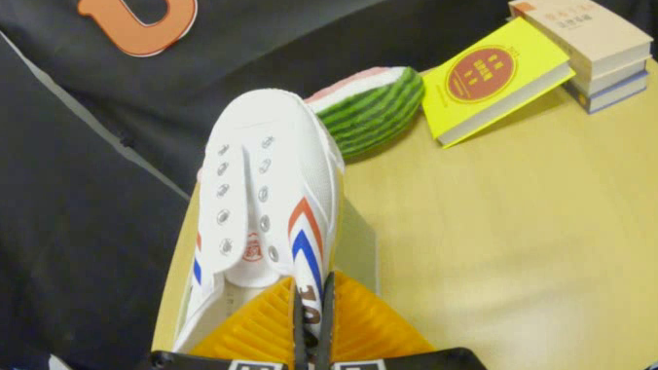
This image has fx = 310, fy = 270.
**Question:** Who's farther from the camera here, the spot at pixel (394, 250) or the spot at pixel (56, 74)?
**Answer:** The spot at pixel (56, 74).

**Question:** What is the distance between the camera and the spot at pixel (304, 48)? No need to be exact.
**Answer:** 25 inches.

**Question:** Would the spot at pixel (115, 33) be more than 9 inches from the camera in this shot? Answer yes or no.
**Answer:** Yes.

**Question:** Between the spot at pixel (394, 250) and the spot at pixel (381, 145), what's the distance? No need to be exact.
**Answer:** 10 inches.

